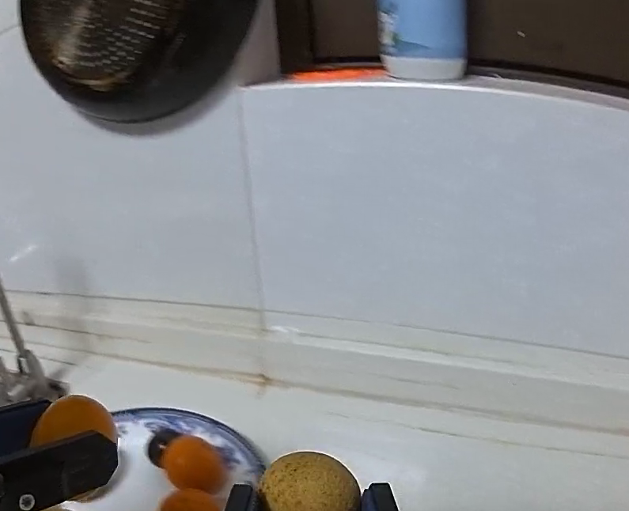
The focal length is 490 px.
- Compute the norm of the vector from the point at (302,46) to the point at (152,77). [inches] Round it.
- 5 inches.
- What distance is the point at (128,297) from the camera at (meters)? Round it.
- 0.45 meters.
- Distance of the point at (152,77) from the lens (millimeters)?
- 319 millimeters.
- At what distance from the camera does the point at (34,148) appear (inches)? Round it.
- 16 inches.
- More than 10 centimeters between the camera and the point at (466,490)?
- Yep.
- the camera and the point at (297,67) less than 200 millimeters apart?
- Nope.
